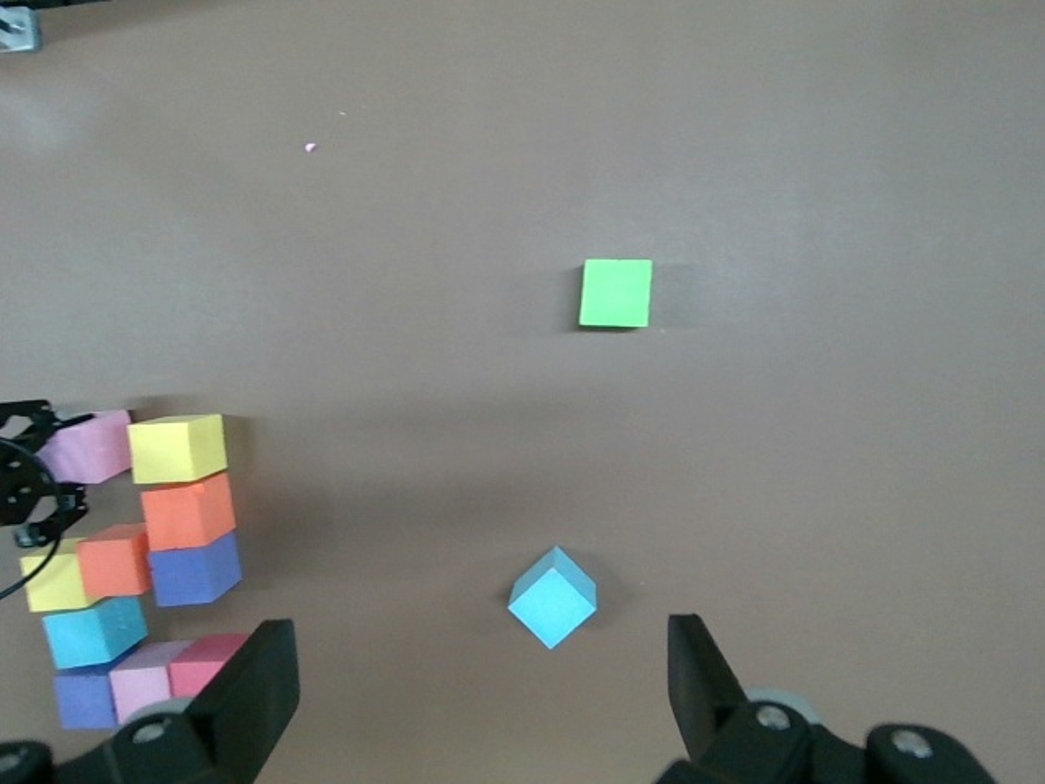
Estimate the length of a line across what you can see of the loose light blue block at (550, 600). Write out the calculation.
Actual size ≈ 7.7 cm
Edge pixels: (525, 626), (581, 570)
Size in pixels = √((581 - 525)² + (626 - 570)²) = 79 px
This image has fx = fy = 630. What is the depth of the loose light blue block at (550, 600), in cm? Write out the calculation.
Distance = focal length · actual size / size in pixels = 630 · 7.7 / 79 = 61.4 cm
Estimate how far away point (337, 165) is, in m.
0.63
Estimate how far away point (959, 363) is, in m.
0.59
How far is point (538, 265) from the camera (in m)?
0.62
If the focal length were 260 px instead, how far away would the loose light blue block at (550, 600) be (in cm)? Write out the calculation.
Distance = focal length · actual size / size in pixels = 260 · 7.7 / 79 = 25.3 cm
